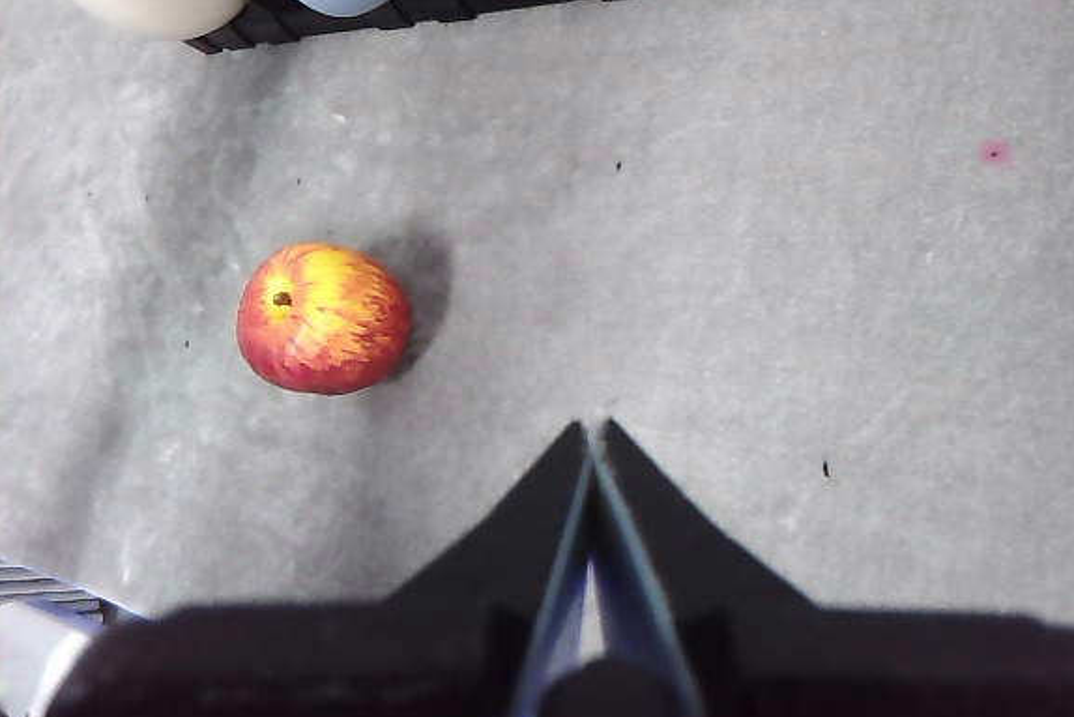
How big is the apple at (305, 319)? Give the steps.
Actual size ≈ 8.1 cm
Edges: (236, 319), (412, 319)
Apparent size = 412 - 236 = 176 px
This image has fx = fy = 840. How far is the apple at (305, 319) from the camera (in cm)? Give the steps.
Distance = focal length * actual size / apparent size = 840 * 8.1 / 176 = 38.7 cm
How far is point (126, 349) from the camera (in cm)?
54.5
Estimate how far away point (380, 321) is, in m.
0.396
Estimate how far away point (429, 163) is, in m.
0.453
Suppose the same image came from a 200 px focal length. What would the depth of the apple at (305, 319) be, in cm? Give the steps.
Distance = focal length * actual size / apparent size = 200 * 8.1 / 176 = 9.2 cm
